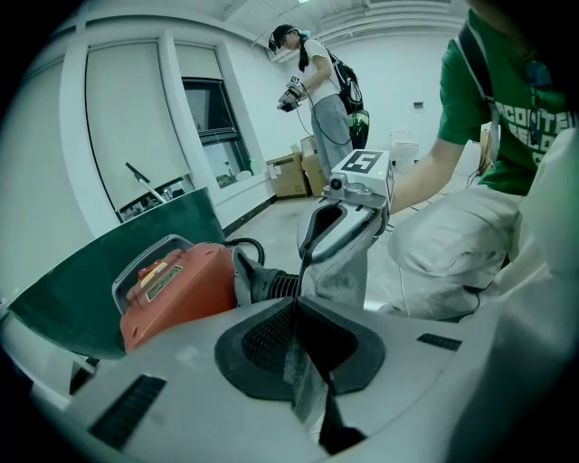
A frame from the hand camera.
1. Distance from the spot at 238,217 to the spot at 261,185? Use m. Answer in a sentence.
The distance of the spot at 261,185 from the spot at 238,217 is about 0.55 meters.
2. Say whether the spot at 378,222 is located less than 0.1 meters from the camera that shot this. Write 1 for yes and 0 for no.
0
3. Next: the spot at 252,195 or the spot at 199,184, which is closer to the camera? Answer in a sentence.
For the spot at 252,195 versus the spot at 199,184, closer to the camera is the spot at 199,184.
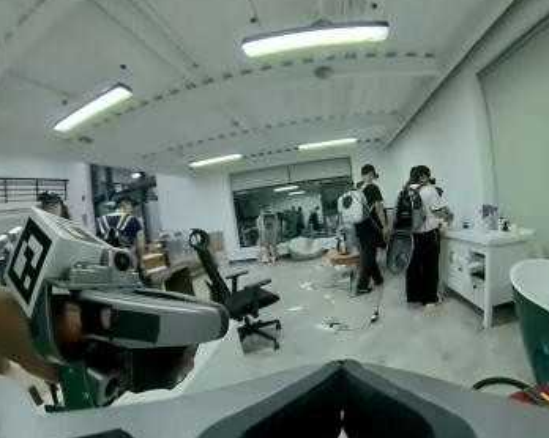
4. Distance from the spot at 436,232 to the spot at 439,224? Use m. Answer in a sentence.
The distance of the spot at 439,224 from the spot at 436,232 is about 0.09 meters.
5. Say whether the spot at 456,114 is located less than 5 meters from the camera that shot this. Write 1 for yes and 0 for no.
1
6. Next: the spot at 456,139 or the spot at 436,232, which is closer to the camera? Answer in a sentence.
For the spot at 456,139 versus the spot at 436,232, closer to the camera is the spot at 436,232.
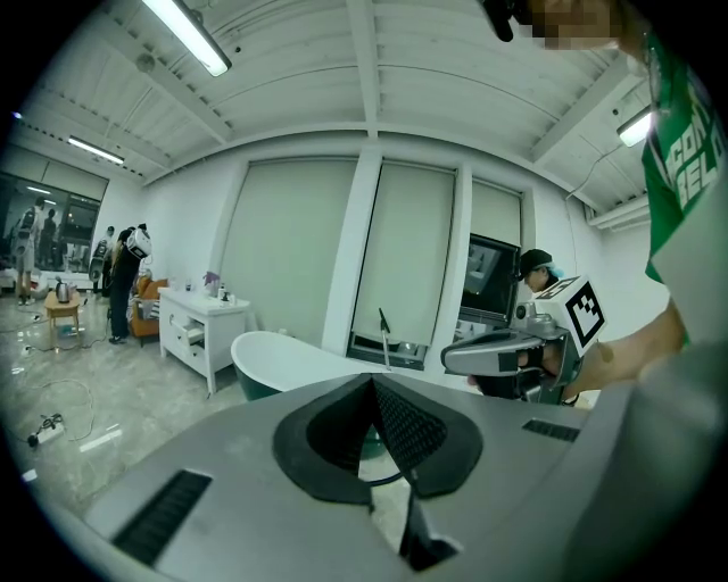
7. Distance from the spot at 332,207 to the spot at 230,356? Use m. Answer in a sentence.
The distance of the spot at 230,356 from the spot at 332,207 is about 1.83 meters.
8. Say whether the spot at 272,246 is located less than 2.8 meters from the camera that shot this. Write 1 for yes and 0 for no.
1
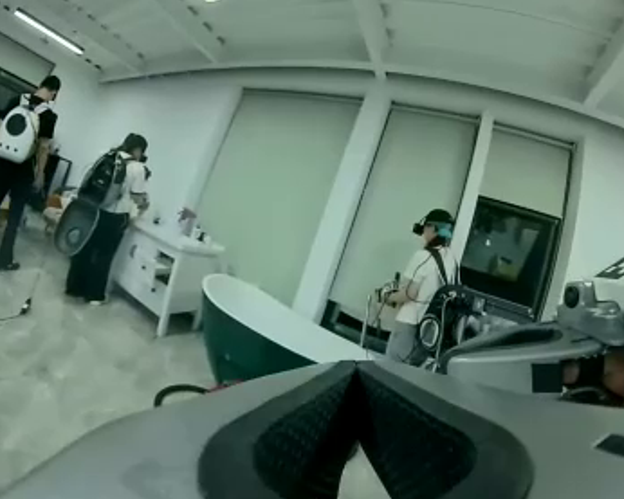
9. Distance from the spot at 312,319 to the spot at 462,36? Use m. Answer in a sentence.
The distance of the spot at 462,36 from the spot at 312,319 is about 2.48 meters.
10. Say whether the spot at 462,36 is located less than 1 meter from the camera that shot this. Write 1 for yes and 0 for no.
0
